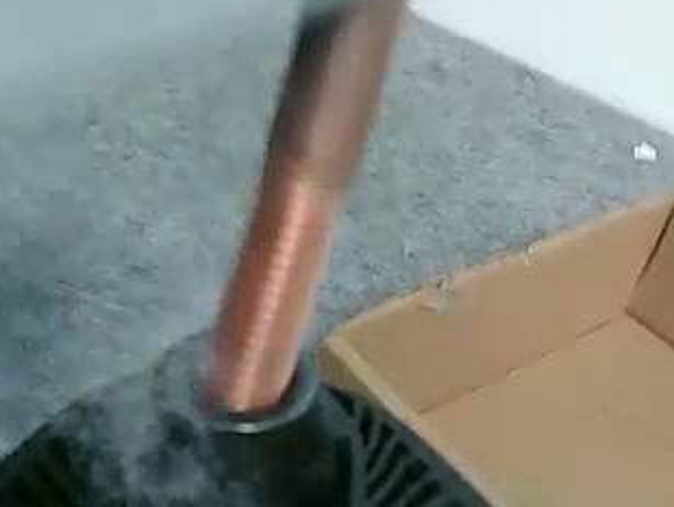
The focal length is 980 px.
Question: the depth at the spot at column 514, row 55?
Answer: 0.501 metres

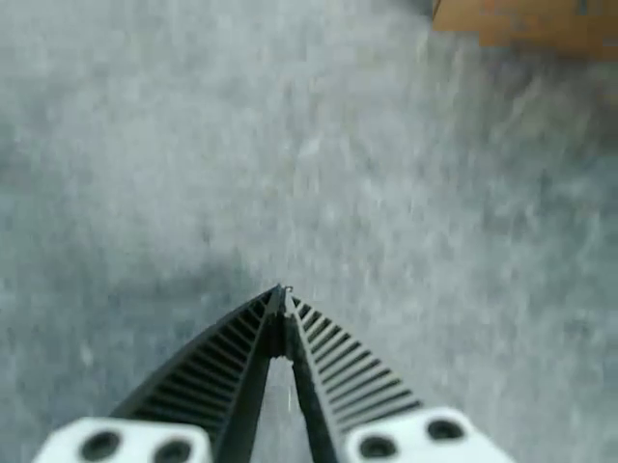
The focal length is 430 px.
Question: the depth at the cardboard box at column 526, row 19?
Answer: 0.158 metres

